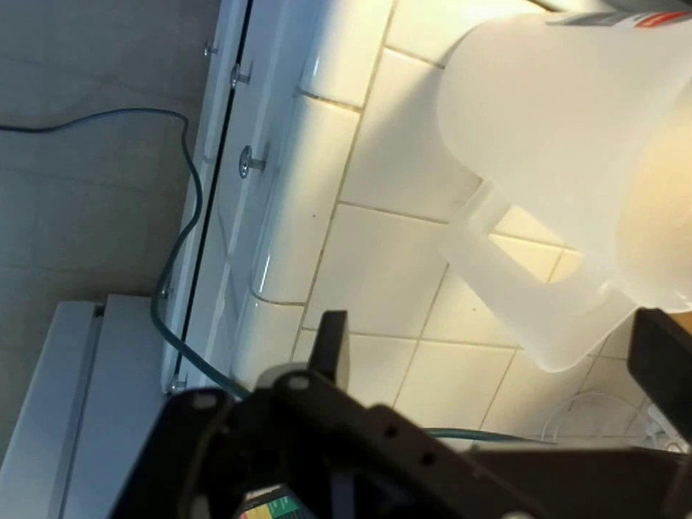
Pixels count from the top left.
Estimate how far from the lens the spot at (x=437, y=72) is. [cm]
It's roughly 37.0 cm from the lens.
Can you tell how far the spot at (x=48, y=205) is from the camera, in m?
That's 1.243 m.
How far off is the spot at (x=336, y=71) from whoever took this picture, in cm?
Somewhere near 35.2 cm.
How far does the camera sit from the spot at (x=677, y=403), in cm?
I'd say 12.7 cm.
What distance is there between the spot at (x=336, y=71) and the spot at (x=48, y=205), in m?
About 1.104 m apart.
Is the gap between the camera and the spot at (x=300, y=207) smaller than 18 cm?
no
